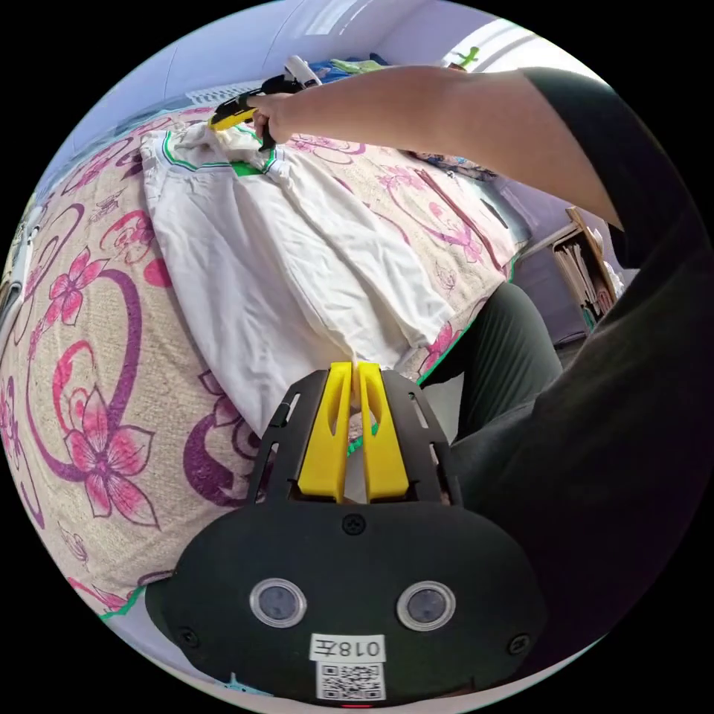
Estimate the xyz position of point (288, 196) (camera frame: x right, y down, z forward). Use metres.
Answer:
(-0.124, -0.289, 0.279)

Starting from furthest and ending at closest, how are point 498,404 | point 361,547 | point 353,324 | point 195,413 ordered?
1. point 498,404
2. point 353,324
3. point 195,413
4. point 361,547

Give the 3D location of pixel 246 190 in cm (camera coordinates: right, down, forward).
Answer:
(-17.5, -26.5, 22.3)

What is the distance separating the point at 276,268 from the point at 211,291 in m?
0.082

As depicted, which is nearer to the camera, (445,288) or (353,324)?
(353,324)

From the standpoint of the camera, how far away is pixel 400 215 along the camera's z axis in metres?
0.388

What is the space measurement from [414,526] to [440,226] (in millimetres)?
591

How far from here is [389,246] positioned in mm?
311

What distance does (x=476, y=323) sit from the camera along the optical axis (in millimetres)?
513

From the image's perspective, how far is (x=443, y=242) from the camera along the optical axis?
1.386 feet

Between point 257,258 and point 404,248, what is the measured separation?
239mm

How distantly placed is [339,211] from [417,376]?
325 millimetres

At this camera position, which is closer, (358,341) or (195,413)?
(195,413)

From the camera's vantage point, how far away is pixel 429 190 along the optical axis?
0.493 meters

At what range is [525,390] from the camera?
0.364 m

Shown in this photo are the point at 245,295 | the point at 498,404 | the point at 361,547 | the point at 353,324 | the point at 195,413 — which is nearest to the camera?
the point at 361,547

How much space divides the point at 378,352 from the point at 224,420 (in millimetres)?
197

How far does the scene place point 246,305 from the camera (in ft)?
0.675

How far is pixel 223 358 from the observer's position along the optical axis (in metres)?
0.181

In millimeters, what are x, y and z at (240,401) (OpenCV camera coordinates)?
(-116, 36, 180)

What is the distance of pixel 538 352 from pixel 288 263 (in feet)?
1.750

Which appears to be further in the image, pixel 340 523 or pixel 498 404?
pixel 498 404

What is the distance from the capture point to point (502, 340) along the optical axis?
44.1 cm
